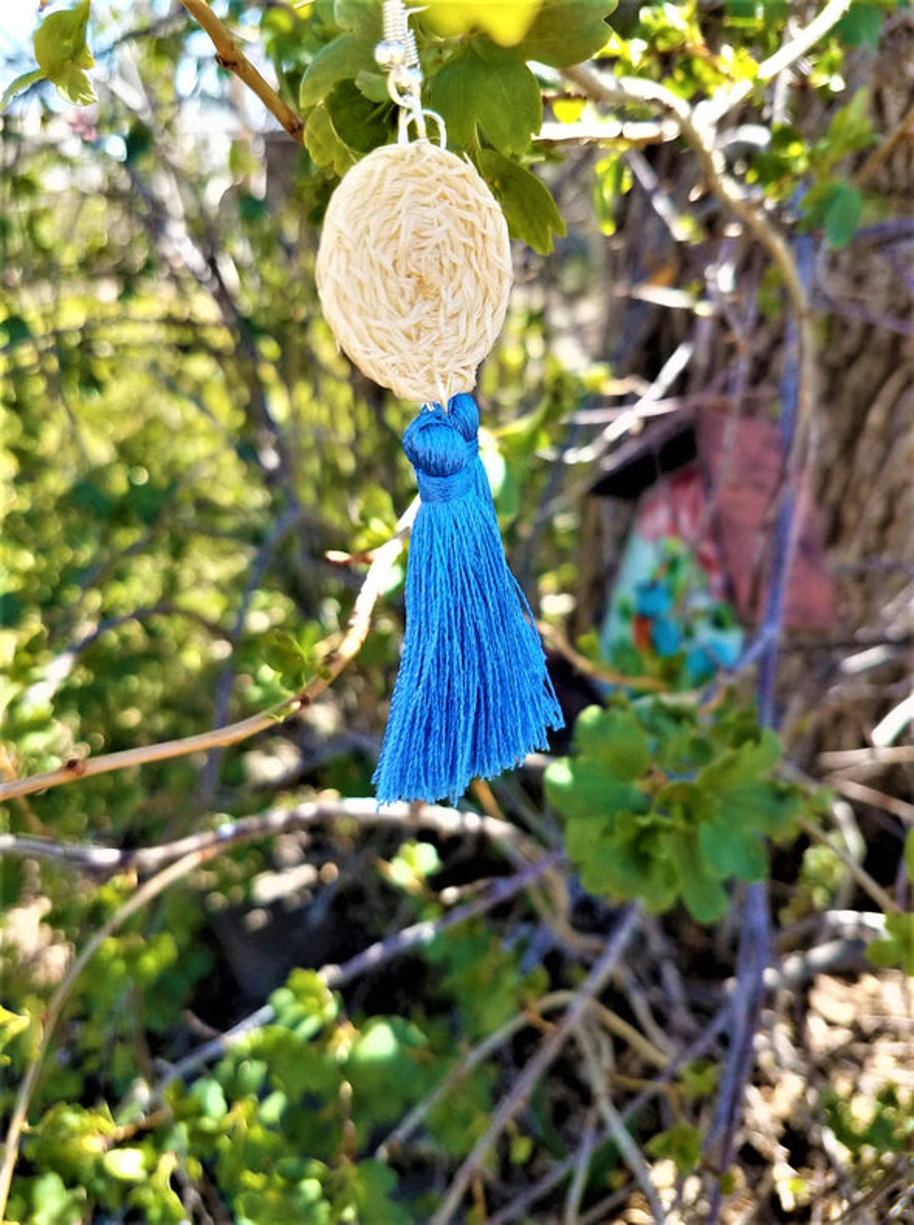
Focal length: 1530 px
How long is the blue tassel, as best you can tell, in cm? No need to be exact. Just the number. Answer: 5
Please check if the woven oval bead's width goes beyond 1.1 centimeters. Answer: Yes.
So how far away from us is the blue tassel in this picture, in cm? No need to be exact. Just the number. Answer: 21
